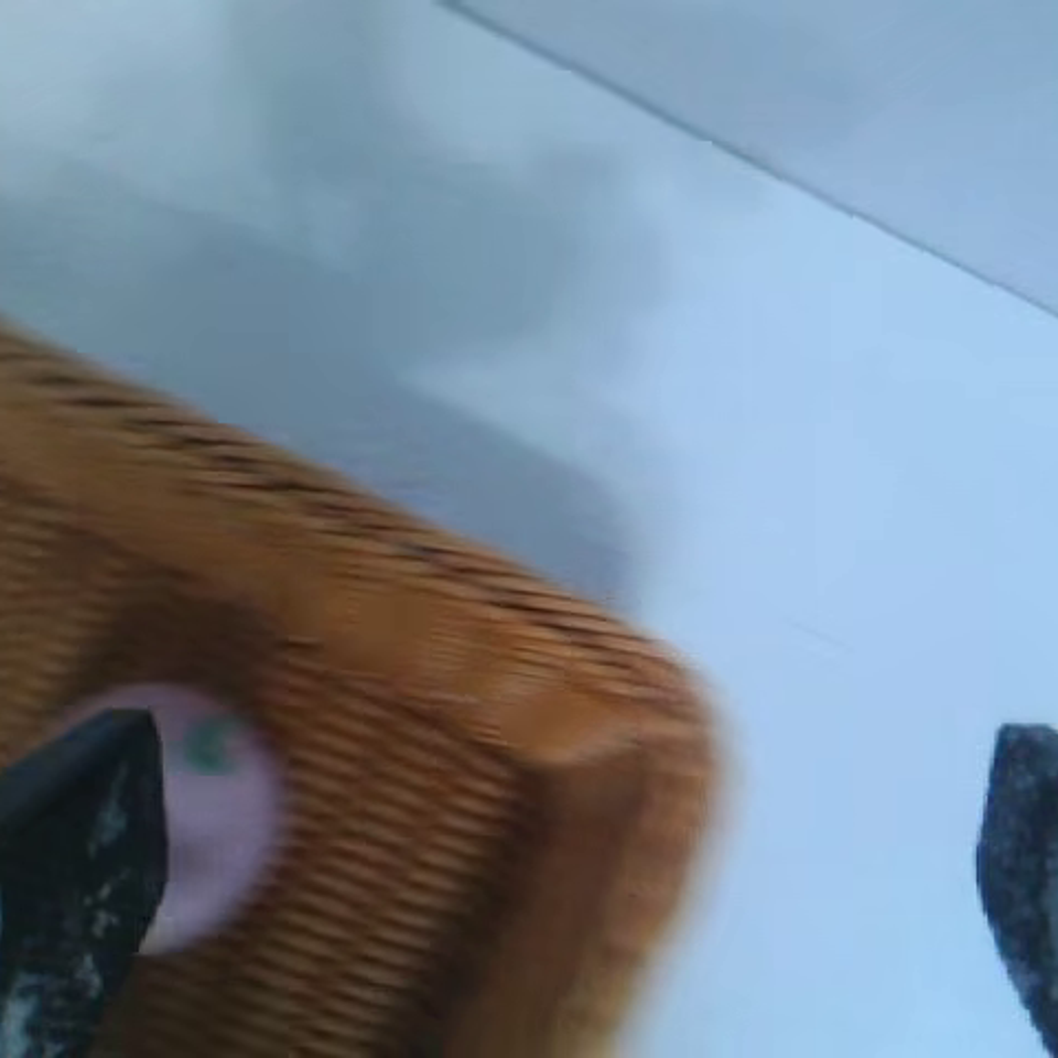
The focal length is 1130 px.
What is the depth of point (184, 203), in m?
0.349
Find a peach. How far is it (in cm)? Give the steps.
Pixel: (217, 816)
Edge pixels: (146, 684), (231, 918)
Apparent span = √((231 − 146)² + (918 − 684)²) = 249 px
True span ≈ 6.8 cm
Depth = focal length × true span / apparent span = 1130 × 6.8 / 249 = 30.9 cm
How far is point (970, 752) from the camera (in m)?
0.317
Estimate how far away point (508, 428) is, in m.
0.334
